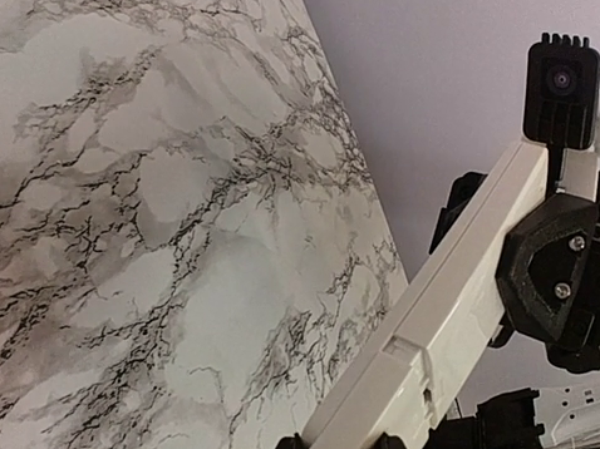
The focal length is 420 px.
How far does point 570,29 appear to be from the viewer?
0.476 m

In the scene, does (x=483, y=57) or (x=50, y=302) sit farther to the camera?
(x=483, y=57)

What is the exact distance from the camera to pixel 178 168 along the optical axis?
24.8cm

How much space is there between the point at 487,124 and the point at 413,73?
0.434 feet

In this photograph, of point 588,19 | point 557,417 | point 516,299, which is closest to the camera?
point 516,299

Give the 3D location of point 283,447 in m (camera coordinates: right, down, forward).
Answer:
(-0.004, 0.048, 0.084)

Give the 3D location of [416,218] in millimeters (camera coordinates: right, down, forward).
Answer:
(177, -9, 630)

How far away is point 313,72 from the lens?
0.507 m

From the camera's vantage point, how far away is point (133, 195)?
0.690 ft

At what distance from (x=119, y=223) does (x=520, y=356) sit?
2.165 ft

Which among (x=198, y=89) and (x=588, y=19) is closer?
(x=198, y=89)

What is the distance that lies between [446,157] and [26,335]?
0.575 m

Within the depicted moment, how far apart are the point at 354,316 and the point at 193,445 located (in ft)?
0.798

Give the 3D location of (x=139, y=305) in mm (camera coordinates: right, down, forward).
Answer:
(-78, 39, 194)

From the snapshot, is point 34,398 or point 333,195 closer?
point 34,398

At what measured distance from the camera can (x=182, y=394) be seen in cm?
19.7

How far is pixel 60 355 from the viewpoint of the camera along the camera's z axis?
0.148m

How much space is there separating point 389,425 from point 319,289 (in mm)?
269

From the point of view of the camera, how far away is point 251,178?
0.315m

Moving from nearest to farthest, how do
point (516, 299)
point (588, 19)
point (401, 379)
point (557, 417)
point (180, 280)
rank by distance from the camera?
1. point (401, 379)
2. point (516, 299)
3. point (180, 280)
4. point (557, 417)
5. point (588, 19)

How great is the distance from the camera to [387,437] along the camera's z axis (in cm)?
8.5

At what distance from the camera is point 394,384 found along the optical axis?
0.299 feet

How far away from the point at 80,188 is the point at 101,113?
47 millimetres
